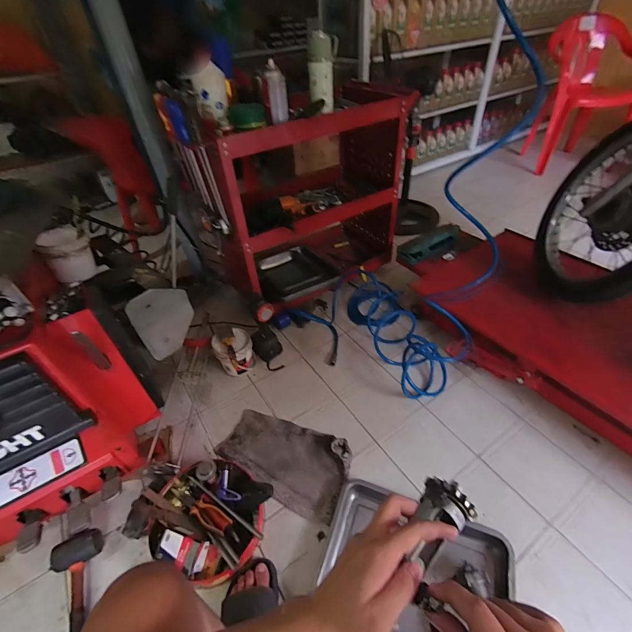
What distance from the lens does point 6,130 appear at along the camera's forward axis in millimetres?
1924

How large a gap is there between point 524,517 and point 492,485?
0.089 m

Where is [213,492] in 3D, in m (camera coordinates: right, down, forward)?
(-0.257, 0.444, 0.841)

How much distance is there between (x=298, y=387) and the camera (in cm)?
113.1

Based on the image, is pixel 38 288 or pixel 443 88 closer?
pixel 38 288

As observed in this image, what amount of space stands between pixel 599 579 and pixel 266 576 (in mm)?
724

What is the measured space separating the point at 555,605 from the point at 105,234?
1.610 meters

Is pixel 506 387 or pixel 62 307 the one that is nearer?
pixel 62 307

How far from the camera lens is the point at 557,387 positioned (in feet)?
3.300

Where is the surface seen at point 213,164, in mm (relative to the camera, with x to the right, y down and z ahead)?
(-280, -411, 910)

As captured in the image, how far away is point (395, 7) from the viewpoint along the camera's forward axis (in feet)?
5.378

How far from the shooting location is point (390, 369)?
45.54 inches

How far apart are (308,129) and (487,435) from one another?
1042 millimetres

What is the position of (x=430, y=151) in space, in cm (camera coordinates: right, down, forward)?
(77.2, -110.7, 224.9)

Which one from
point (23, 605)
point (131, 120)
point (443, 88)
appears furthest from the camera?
point (443, 88)

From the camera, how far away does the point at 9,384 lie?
606 millimetres

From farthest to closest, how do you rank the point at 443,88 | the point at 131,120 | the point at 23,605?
the point at 443,88, the point at 131,120, the point at 23,605

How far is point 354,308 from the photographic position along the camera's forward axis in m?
1.353

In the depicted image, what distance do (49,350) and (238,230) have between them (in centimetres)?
57.4

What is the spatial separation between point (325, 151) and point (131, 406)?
154.1 cm

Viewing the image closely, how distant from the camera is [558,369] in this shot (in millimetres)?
985

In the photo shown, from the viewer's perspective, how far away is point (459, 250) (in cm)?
130.5
